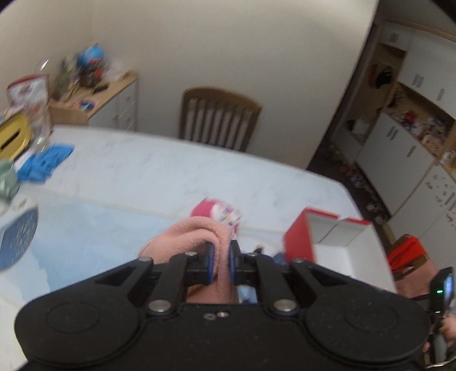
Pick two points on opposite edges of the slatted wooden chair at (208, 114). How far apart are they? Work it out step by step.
Real span: about 45.1 cm
Endpoints: (180, 109), (256, 125)
Apparent span = sqrt((256 - 180)^2 + (125 - 109)^2) = 78 px
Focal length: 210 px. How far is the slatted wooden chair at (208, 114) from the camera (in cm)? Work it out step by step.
Distance from the camera = focal length * real span / apparent span = 210 * 45.1 / 78 = 121.4 cm
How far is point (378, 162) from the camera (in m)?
2.033
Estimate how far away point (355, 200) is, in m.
2.083
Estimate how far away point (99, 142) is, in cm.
57.6
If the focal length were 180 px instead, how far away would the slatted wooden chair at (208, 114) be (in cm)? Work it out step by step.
Distance from the camera = focal length * real span / apparent span = 180 * 45.1 / 78 = 104.1 cm
